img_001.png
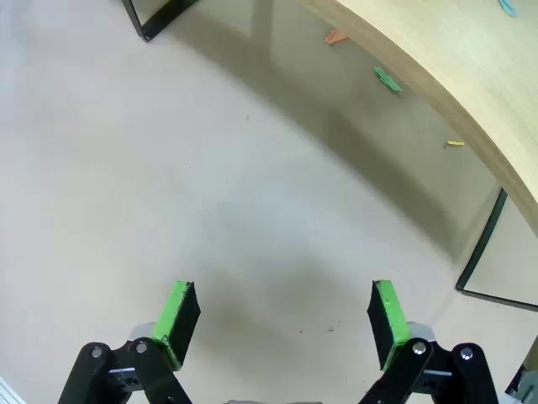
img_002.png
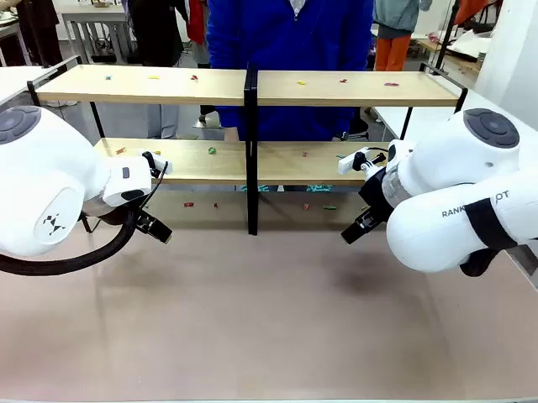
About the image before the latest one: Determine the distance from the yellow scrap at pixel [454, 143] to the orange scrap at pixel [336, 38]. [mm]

It comes to 162 millimetres.

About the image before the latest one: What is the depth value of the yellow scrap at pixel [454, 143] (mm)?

Roughly 268 millimetres from the viewpoint.

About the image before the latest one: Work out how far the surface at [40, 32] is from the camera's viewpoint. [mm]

Roughly 234 millimetres from the viewpoint.

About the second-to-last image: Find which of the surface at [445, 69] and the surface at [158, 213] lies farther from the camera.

The farther one is the surface at [158, 213].

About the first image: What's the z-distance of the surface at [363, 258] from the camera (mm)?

Estimated at 251 millimetres.

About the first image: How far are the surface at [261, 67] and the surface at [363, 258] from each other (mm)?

My estimate is 191 millimetres.

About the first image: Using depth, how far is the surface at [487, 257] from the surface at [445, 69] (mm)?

I'd say 262 millimetres.

